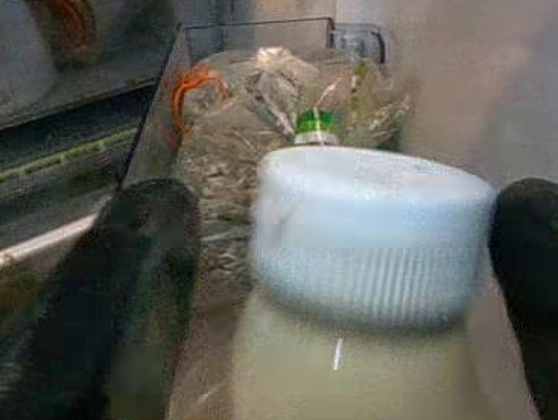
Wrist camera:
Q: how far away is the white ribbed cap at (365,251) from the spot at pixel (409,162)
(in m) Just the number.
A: 0.026
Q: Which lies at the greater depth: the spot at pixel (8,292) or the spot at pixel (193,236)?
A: spot at pixel (8,292)
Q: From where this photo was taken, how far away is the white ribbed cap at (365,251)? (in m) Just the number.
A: 0.082
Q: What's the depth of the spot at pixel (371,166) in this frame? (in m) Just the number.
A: 0.094
